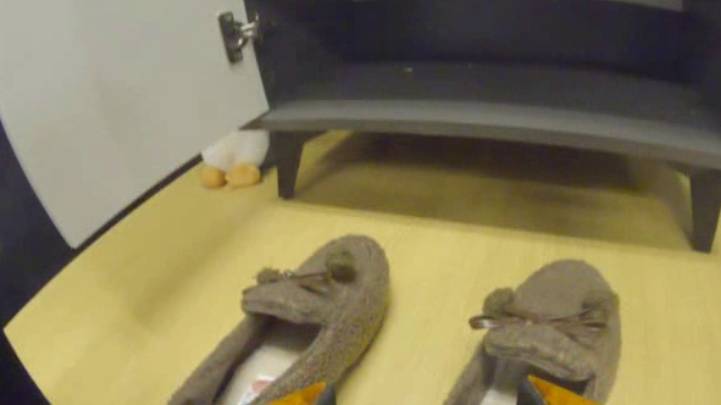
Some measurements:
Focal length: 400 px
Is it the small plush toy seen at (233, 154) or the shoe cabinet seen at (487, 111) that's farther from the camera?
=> the small plush toy
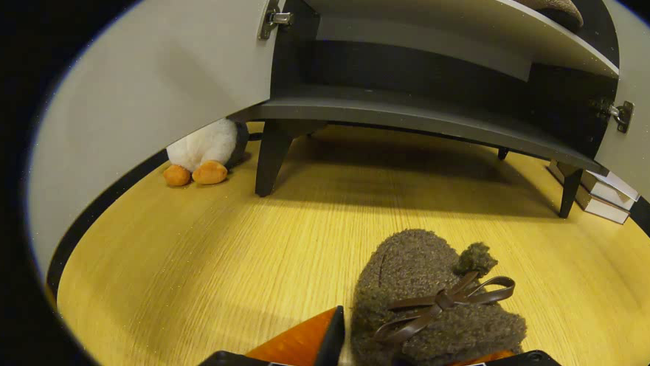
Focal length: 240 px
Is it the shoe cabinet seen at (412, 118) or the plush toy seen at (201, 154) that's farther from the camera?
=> the plush toy
